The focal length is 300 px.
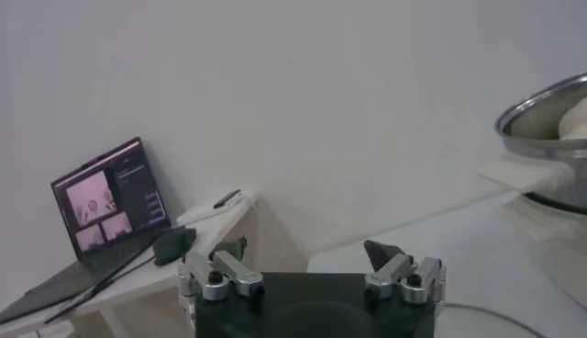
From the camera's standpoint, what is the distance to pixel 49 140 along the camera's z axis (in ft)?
2.79

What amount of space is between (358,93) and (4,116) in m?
0.99

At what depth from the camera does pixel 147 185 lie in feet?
2.60

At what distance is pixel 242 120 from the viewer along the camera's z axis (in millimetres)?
718

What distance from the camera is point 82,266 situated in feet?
2.50

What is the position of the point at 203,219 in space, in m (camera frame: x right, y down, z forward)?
(-0.210, 0.111, 0.690)

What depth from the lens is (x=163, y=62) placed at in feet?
2.38

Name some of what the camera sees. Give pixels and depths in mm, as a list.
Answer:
- laptop (110, 198): 824 mm
- steamer (542, 110): 405 mm

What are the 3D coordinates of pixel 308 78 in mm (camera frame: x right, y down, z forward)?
(30, -201, 662)

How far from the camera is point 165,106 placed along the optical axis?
751 millimetres

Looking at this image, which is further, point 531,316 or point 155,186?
point 155,186

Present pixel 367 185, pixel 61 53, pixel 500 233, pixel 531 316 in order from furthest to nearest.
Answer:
1. pixel 61 53
2. pixel 367 185
3. pixel 500 233
4. pixel 531 316

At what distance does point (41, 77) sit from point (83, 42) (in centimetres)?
17.3

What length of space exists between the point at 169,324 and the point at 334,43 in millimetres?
916

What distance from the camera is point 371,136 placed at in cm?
66.5

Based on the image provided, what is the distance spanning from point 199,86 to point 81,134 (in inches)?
15.35

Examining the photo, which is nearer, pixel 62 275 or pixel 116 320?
pixel 62 275

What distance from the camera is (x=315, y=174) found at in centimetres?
71.2
